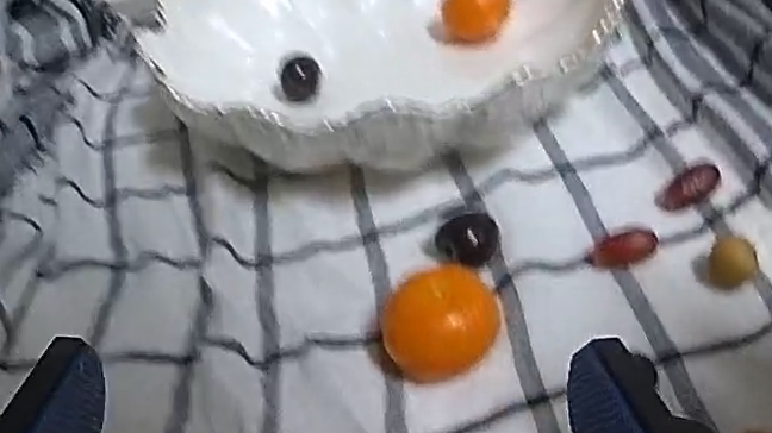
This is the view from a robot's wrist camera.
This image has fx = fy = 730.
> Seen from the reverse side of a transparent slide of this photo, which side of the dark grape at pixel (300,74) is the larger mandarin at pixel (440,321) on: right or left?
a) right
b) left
b)
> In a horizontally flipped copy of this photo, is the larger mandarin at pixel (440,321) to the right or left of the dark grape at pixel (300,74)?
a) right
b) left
b)
